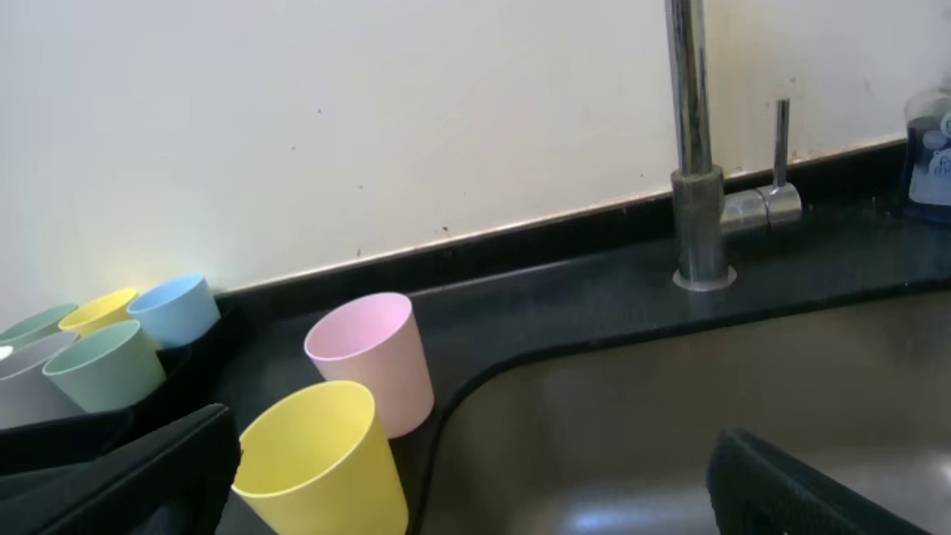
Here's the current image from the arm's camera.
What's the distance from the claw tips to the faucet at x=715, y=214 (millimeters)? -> That's about 348 mm.
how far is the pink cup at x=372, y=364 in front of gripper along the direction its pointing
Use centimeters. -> Approximately 17.3 cm.
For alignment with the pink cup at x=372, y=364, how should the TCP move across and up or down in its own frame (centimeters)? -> The gripper should go 6.8 cm to the left and 12.1 cm down.
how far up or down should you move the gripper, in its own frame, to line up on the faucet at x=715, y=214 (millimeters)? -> The up/down offset of the faucet at x=715, y=214 from the tool axis, in the gripper's frame, is 64 mm down.
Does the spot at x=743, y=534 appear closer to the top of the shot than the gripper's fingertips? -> No.
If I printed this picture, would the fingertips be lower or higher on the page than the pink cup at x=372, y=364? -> In the picture, the fingertips appear lower than the pink cup at x=372, y=364.
